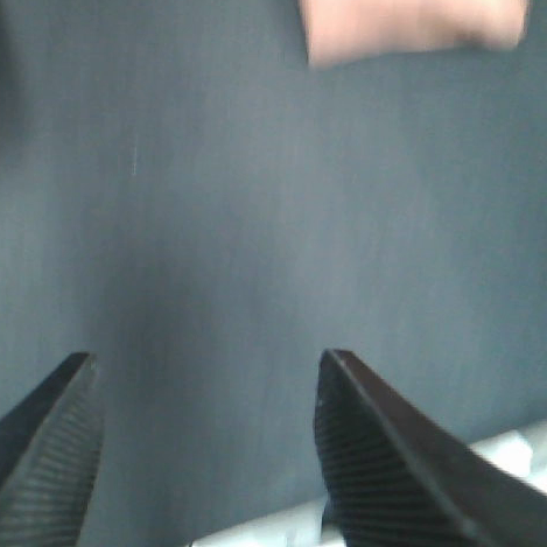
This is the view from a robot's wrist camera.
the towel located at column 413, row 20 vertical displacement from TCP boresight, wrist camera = Up by 7 centimeters.
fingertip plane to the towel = 38 centimeters.
